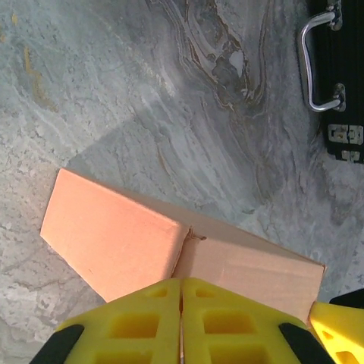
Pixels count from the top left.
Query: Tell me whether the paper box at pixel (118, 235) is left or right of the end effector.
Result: left
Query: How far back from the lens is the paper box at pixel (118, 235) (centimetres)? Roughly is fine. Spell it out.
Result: twelve centimetres
